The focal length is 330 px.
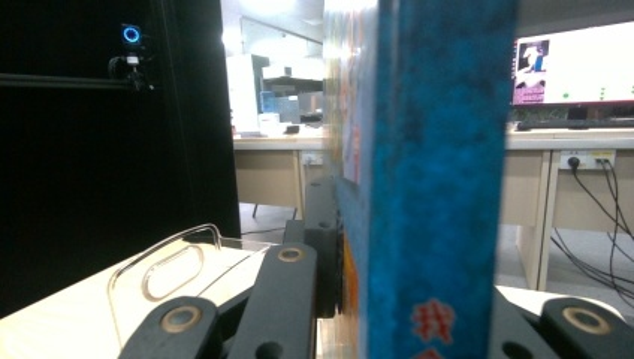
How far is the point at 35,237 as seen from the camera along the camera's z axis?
3.785 ft

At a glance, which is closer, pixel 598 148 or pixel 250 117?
pixel 598 148

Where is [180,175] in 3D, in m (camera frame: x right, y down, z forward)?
(-0.662, -0.018, 1.578)

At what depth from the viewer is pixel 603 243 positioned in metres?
1.481

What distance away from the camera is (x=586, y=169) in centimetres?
126.0

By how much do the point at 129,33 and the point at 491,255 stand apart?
1684 millimetres

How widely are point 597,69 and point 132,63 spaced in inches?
79.65

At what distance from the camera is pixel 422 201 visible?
0.129 feet

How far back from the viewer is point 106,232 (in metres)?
1.385

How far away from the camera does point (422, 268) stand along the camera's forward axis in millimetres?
40

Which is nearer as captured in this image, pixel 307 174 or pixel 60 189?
pixel 60 189

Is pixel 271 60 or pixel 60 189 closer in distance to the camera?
pixel 60 189

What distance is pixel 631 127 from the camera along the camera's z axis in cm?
127.3

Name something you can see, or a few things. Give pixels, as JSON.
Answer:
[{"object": "book", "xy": [434, 172]}]

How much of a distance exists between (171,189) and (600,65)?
80.67 inches

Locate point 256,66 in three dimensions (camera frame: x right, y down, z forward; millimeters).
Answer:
(-749, -1409, 4054)

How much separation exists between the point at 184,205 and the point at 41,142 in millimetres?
618

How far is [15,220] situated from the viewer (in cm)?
110.3
